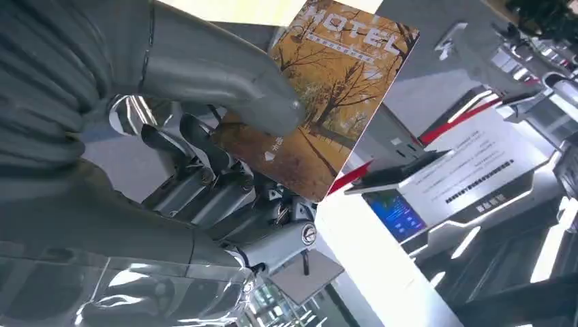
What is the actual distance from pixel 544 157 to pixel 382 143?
5033mm

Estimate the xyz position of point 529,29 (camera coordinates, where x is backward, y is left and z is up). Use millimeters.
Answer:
(-1634, -1343, 762)

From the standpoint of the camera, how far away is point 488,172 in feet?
17.49

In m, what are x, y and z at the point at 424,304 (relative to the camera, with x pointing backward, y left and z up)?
(-3.196, -1.475, -1.521)

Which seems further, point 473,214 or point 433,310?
point 473,214

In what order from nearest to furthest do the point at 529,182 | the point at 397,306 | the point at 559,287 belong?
the point at 559,287 → the point at 397,306 → the point at 529,182

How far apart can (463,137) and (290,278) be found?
17.891 feet

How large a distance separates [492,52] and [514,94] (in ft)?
1.75

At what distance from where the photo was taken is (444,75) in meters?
3.90

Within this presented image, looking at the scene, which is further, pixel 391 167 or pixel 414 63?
pixel 414 63

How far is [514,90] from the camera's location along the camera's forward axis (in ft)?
8.72

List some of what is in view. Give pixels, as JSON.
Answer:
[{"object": "card", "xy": [328, 95]}]

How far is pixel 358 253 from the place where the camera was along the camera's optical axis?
3341mm

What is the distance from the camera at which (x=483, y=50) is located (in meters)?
2.92

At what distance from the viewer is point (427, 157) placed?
1.31 metres

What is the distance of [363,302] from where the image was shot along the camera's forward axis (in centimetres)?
307.9

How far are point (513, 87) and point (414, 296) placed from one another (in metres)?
2.32

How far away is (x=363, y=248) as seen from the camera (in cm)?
339.3
